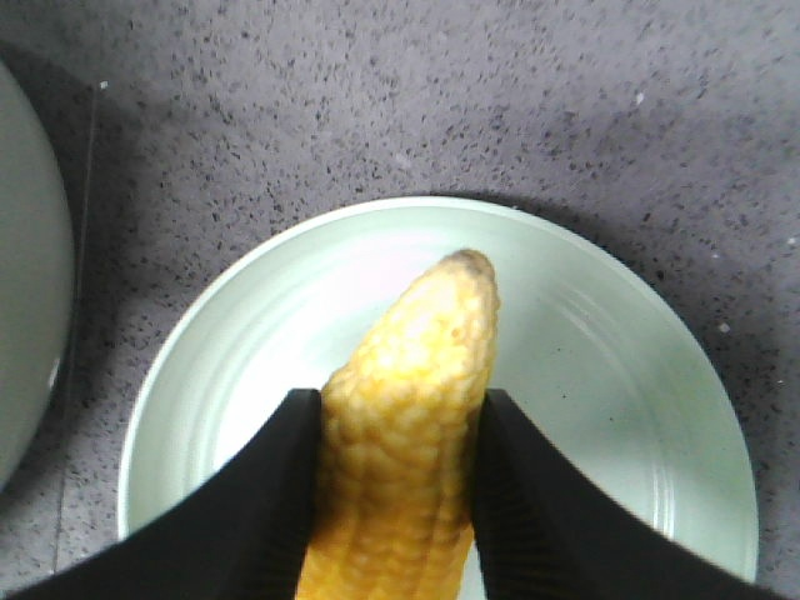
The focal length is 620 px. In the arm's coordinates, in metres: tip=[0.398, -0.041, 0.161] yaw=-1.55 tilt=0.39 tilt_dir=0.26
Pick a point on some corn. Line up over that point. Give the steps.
Corn: at (393, 530)
Where the gripper would land: (400, 438)
Offset right in the image ~ 0.000 m
Offset up in the image ~ -0.013 m
Image right, in the arm's axes = (cos(yaw), sin(yaw)) = (cos(-1.55), sin(-1.55)) = (0.021, -1.000)
Image up, in the arm's axes = (-sin(yaw), cos(yaw)) = (1.000, 0.021)
Move = offset right * image right + offset up * image up = 0.000 * (0.021, -1.000) + (-0.013) * (1.000, 0.021) = (-0.013, 0.000) m
Target = tip + move = (0.398, -0.041) + (-0.013, 0.000) = (0.385, -0.041) m
Length of the move = sqrt((-0.013)**2 + 0.000**2) = 0.013 m
Already lined up (within 0.02 m)? 0.013 < 0.02, so yes
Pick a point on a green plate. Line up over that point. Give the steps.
Green plate: at (598, 361)
Where the gripper would land: (400, 438)
Offset right in the image ~ 0.054 m
Offset up in the image ~ 0.008 m
Image right, in the arm's axes = (cos(yaw), sin(yaw)) = (cos(-1.55), sin(-1.55)) = (0.021, -1.000)
Image up, in the arm's axes = (-sin(yaw), cos(yaw)) = (1.000, 0.021)
Move = offset right * image right + offset up * image up = 0.054 * (0.021, -1.000) + 0.008 * (1.000, 0.021) = (0.009, -0.054) m
Target = tip + move = (0.398, -0.041) + (0.009, -0.054) = (0.407, -0.095) m
Length of the move = sqrt(0.009**2 + (-0.054)**2) = 0.055 m
Already lined up (within 0.02 m)? 0.055 >= 0.02, so no
